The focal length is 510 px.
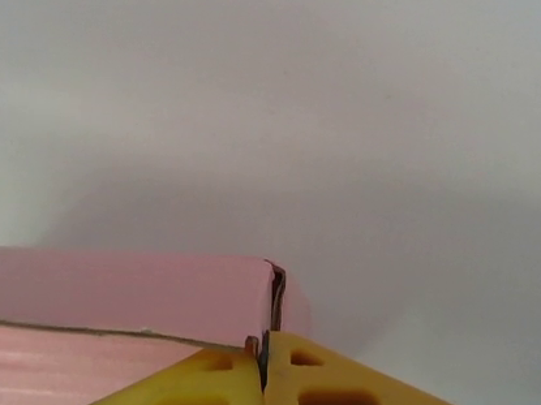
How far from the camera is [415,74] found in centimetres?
22.6

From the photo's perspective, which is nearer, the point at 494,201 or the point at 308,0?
the point at 494,201

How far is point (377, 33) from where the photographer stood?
0.23 meters

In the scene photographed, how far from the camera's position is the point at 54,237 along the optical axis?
238mm

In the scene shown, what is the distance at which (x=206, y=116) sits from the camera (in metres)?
0.24

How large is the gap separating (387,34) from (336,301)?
124 millimetres

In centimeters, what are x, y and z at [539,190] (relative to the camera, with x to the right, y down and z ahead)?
(10.6, -0.5, 20.2)

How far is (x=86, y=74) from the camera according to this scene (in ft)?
0.85

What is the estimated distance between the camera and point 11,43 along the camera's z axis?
27.7 centimetres

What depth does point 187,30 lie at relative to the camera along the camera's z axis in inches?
10.07

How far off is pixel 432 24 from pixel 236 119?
3.95 inches

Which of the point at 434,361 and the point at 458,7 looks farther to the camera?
the point at 458,7

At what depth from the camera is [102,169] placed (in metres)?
0.24

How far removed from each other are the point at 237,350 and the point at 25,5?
0.28 meters

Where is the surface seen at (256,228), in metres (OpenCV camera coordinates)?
(-0.006, 0.011, 0.221)

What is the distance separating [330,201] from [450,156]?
0.05 metres

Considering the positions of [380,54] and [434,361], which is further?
[380,54]

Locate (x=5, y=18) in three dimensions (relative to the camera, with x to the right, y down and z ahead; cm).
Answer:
(-15.3, -10.6, 28.3)

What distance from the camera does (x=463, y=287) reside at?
0.20 metres

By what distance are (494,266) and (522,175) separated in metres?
0.04

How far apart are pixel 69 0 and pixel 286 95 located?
14.3 centimetres
